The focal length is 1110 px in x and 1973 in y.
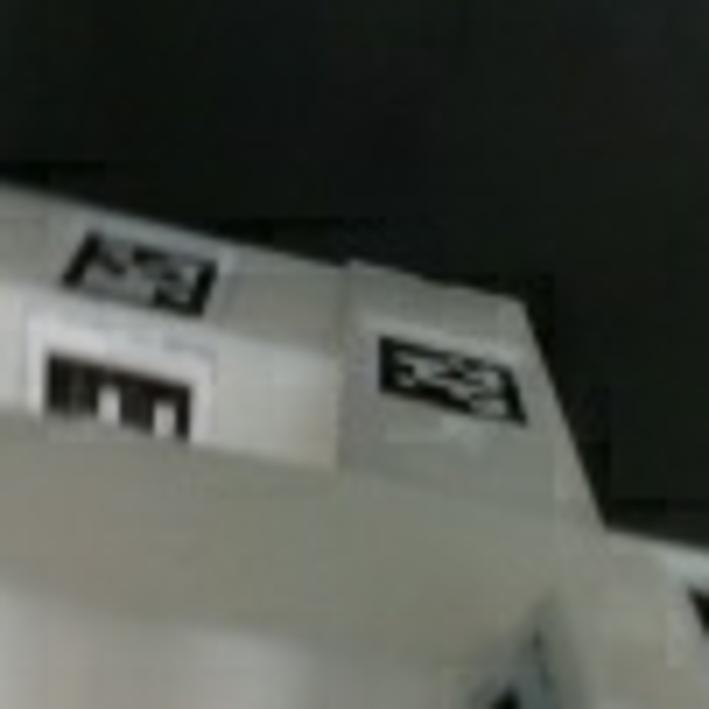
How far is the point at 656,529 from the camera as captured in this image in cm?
19.2

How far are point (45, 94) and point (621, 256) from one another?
9.5cm

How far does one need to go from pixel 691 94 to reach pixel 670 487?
0.038m

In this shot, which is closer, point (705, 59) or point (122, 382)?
point (122, 382)

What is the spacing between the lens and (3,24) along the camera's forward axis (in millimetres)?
184

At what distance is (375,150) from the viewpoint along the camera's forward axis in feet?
0.606

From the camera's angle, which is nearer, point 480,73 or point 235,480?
point 235,480

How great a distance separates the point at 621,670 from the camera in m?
0.104

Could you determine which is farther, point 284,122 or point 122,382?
point 284,122

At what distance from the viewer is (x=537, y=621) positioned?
0.312ft

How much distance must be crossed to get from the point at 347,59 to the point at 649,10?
0.050 m

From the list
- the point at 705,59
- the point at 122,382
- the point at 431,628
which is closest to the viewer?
the point at 431,628

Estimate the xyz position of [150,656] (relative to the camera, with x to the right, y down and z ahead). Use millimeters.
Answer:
(-18, 15, 101)

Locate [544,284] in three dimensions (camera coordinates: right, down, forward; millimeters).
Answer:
(32, -7, 187)

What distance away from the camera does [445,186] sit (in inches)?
7.29

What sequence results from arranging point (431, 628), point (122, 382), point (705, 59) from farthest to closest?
point (705, 59)
point (122, 382)
point (431, 628)

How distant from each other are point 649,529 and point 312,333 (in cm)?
6.8

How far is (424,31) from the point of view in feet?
0.598

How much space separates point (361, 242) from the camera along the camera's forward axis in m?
0.187

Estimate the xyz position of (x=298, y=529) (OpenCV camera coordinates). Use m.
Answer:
(-0.006, 0.010, 0.115)

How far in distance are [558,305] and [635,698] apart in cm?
9.0

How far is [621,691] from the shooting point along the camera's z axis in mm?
101

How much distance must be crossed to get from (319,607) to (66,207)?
93mm
